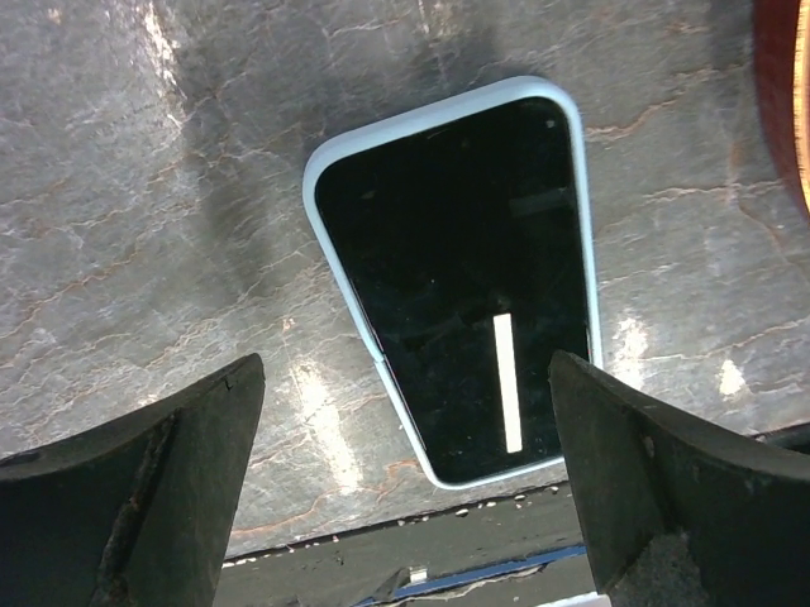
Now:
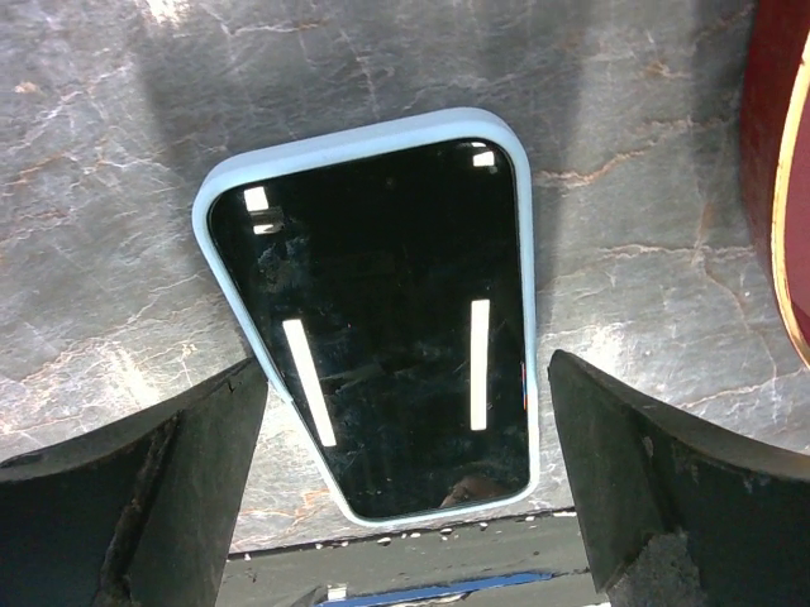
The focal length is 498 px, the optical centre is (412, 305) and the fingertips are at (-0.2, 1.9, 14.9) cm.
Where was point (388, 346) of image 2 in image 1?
[467, 298]
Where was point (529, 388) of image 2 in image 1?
[593, 334]
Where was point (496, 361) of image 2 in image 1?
[562, 304]
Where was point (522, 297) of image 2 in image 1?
[581, 242]
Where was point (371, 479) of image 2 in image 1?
[453, 439]
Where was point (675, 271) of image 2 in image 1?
[711, 210]
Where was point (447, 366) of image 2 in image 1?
[519, 313]
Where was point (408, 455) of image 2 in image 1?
[487, 410]
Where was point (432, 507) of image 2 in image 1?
[510, 465]
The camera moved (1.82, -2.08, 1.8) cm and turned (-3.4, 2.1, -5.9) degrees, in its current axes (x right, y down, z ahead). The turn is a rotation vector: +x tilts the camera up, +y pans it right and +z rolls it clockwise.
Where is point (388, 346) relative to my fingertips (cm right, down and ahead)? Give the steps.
Same point in image 1: (467, 298)
Lens distortion: small
Without the rotation = (467, 298) rotated by (3.4, -2.1, 5.9) degrees = (451, 273)
Shift in y = 273 - 346 = -73 px
Pixels from centre = 273 - 305 = -32 px
Depth = (focal length * move down - pixels from centre * move ahead) / shift = (498 * (-2.08) - (-32) * 1.8) / (-73) = (-1035.84 - (-57.6)) / (-73) = -978.24 / (-73) = 13.4 cm
Right of the camera = (x - centre x) * depth / focal length = (388 - 412) * 13.4 / 498 = -0.6 cm
Down from the camera = (y - centre y) * depth / focal length = (346 - 305) * 13.4 / 498 = 1.1 cm
Offset = (right, down, depth) - fingertips = (-0.6, 1.1, 13.4) - (-0.2, 1.9, 14.9) = (-0.4, -0.8, -1.5) cm
Between the fingers? maybe
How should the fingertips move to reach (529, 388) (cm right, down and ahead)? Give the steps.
Same point in image 1: (593, 334)
Lens distortion: small
Without the rotation = (593, 334) rotated by (3.4, -2.1, 5.9) degrees = (570, 322)
Shift in y = 322 - 388 = -66 px
Pixels from centre = 322 - 305 = 17 px
Depth = (focal length * move down - pixels from centre * move ahead) / shift = (498 * (-2.08) - 17 * 1.8) / (-66) = (-1035.84 - 30.6) / (-66) = -1066.44 / (-66) = 16.2 cm
Right of the camera = (x - centre x) * depth / focal length = (529 - 412) * 16.2 / 498 = 3.8 cm
Down from the camera = (y - centre y) * depth / focal length = (388 - 305) * 16.2 / 498 = 2.7 cm
Offset = (right, down, depth) - fingertips = (3.8, 2.7, 16.2) - (-0.2, 1.9, 14.9) = (4.0, 0.8, 1.3) cm
Between the fingers? maybe
